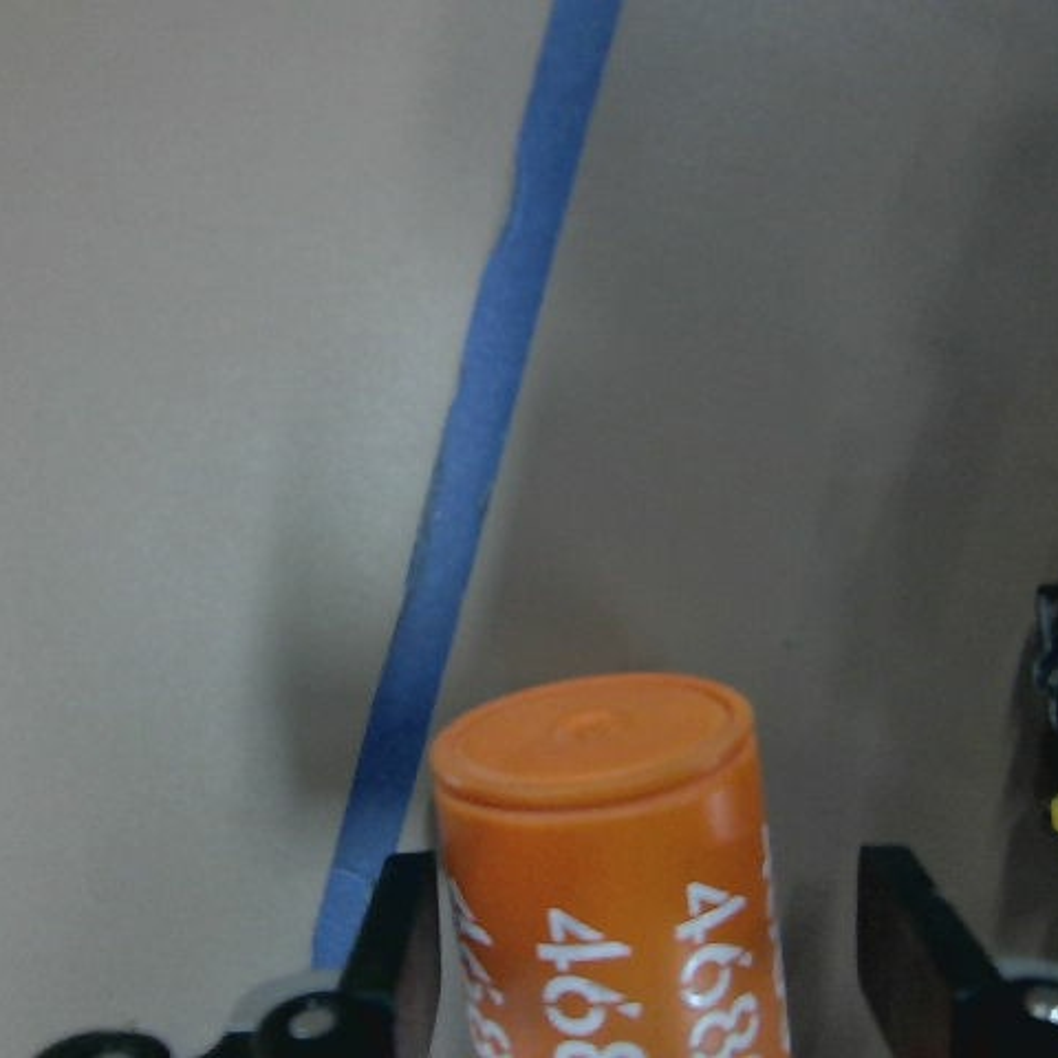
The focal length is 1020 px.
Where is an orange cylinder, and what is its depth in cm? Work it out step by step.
Location: (598, 799)
Endpoints: (450, 894), (768, 857)
Span in pixels = √((768 - 450)² + (894 - 857)²) = 320 px
Actual span ≈ 4.3 cm
Depth = focal length × actual span / span in pixels = 1020 × 4.3 / 320 = 13.7 cm
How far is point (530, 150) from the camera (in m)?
0.157
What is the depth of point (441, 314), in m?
0.160
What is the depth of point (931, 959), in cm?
12.2
